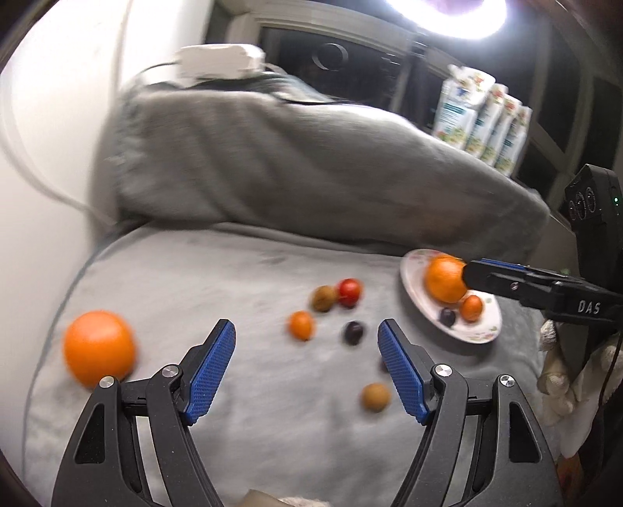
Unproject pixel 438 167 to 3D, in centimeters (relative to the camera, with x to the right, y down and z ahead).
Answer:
(17.9, -12.5, 27.4)

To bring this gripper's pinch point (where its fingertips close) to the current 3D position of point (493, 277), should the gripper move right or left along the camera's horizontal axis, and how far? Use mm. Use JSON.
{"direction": "right", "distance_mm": 112}

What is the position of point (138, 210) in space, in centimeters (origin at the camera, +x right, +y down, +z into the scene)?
(-23.1, -6.6, 26.3)

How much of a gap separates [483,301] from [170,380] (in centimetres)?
36.3

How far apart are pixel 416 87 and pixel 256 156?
1021 mm

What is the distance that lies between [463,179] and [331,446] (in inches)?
14.59

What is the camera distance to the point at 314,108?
238mm

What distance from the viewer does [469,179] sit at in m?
0.290

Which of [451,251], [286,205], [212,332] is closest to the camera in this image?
[212,332]

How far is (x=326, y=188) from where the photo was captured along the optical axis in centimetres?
29.2

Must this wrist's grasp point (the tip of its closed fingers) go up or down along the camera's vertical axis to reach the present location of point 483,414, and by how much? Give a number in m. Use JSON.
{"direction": "down", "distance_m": 0.021}

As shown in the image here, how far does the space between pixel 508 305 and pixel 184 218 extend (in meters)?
0.577

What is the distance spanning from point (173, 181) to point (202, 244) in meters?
0.096

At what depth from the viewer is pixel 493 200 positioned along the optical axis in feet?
1.029

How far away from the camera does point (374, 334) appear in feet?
0.816

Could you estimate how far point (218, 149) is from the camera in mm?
259

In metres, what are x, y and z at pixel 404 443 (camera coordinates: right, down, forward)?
(0.086, 0.163, 0.152)

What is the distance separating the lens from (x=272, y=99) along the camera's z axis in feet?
0.752

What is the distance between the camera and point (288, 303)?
0.853 ft

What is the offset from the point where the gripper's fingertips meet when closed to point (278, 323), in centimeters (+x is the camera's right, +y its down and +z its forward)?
(-2.8, 3.1, 10.6)

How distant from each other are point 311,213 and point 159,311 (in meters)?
0.225

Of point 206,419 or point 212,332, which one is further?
point 206,419

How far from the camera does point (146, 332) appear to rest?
18.9cm

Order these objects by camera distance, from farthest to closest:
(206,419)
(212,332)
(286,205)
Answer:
(286,205), (206,419), (212,332)

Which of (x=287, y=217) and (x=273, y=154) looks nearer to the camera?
(x=273, y=154)

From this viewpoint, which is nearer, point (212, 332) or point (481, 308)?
point (212, 332)

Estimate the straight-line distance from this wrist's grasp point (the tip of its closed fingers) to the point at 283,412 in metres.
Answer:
0.101
